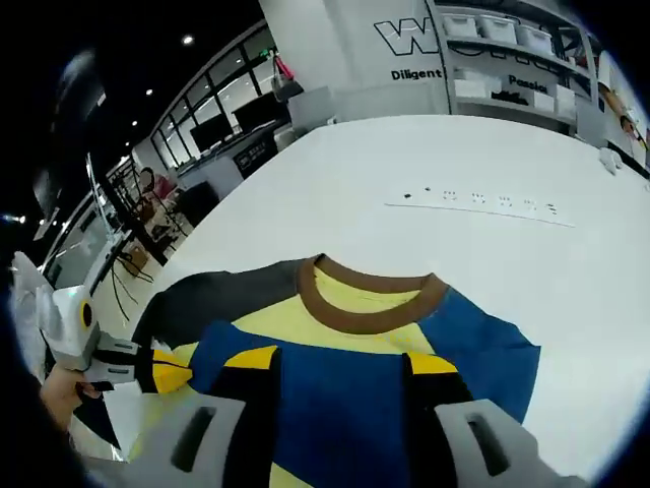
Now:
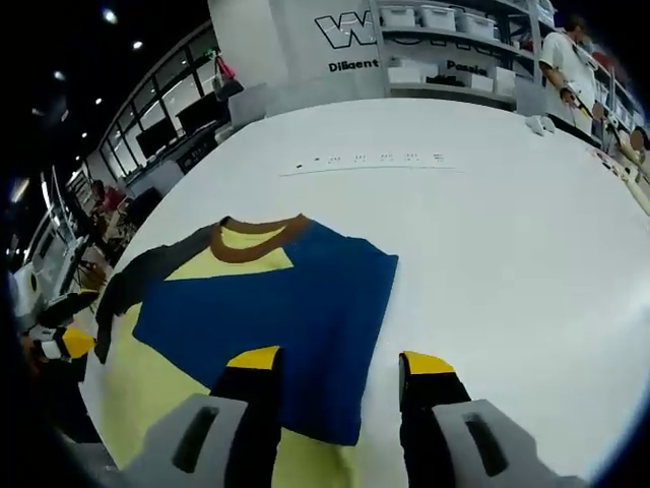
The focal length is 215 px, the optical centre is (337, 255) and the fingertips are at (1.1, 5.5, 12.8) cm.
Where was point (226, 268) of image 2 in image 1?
[330, 337]
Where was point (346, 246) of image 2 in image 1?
[496, 332]
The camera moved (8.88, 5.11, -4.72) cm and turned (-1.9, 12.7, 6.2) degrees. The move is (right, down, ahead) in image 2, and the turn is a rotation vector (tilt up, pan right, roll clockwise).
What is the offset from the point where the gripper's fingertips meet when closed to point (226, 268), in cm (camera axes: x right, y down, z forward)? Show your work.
In image 1: (330, 337)
Lens distortion: too large to triangulate
Estimated depth ≈ 21.4 cm
Right of the camera ≈ -12.2 cm
Down from the camera ≈ 1.5 cm
From the fingertips = (right, down, depth) − fingertips = (-12.2, 1.5, 21.4) − (1.1, 5.5, 12.8) = (-13.3, -4.0, 8.6) cm
Is that point where the fingertips would close? no
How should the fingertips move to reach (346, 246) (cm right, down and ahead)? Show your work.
In image 1: (496, 332)
Lens distortion: too large to triangulate
Estimated depth ≈ 20.0 cm
Right of the camera = (x − centre x) × depth / focal length = (346 − 337) × 20.0 / 215 = 0.8 cm
Down from the camera = (y − centre y) × depth / focal length = (246 − 255) × 20.0 / 215 = -0.8 cm
From the fingertips = (right, down, depth) − fingertips = (0.8, -0.8, 20.0) − (1.1, 5.5, 12.8) = (-0.3, -6.3, 7.2) cm
Is that point where the fingertips would close? no
